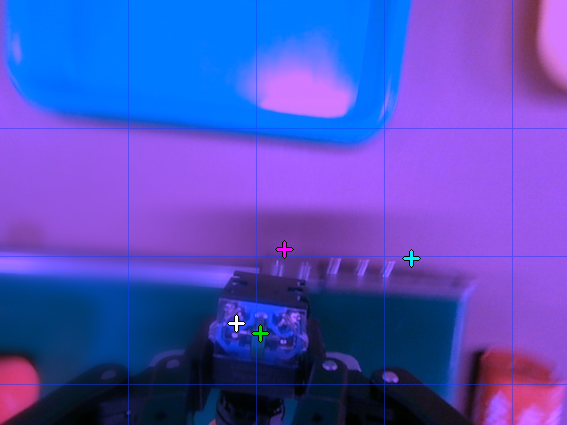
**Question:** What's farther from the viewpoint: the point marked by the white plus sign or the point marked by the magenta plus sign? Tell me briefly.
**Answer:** It would be the point marked by the magenta plus sign.

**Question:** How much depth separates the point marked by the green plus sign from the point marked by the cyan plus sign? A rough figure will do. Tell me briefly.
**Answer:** Looks like 12cm.

